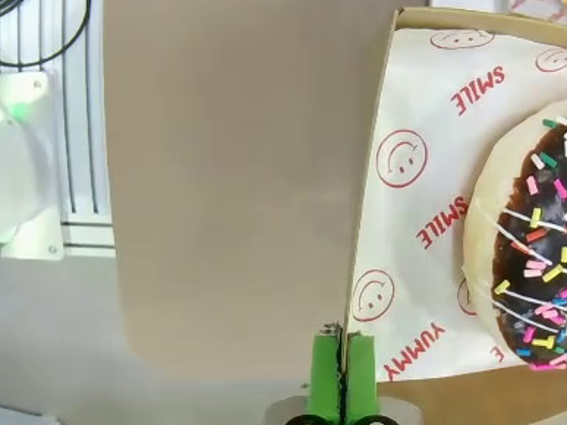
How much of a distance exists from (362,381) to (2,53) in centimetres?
60.3

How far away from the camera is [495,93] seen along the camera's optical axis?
0.164m

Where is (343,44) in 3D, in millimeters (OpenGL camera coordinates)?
(49, 140, -429)

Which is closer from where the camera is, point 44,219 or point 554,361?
point 554,361

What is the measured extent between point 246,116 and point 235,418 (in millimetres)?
1476

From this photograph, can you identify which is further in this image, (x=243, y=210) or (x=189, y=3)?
(x=243, y=210)

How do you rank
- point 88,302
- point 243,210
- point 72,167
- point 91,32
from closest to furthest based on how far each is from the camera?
1. point 243,210
2. point 91,32
3. point 72,167
4. point 88,302

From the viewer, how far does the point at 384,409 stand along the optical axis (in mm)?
125

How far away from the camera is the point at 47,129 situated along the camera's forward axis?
59.5 cm

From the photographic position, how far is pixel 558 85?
168 millimetres

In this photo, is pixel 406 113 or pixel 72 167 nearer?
pixel 406 113

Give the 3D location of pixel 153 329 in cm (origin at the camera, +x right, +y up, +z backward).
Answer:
(-13.6, -11.9, -53.4)

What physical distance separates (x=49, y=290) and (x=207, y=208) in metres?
1.222

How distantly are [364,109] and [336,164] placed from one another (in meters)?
0.055

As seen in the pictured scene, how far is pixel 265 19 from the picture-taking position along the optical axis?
421 millimetres

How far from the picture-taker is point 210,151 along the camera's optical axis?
46.3 centimetres

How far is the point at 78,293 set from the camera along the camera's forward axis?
1501 millimetres

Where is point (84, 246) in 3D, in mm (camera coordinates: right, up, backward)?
(-258, -43, -659)

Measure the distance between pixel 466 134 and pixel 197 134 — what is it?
0.324 meters

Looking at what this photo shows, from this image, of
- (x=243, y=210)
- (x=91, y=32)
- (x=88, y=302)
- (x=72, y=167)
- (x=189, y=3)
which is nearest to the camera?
(x=189, y=3)

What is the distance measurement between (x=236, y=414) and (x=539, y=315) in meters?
1.677

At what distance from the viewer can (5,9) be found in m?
0.535

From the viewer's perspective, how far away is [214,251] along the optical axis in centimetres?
50.1
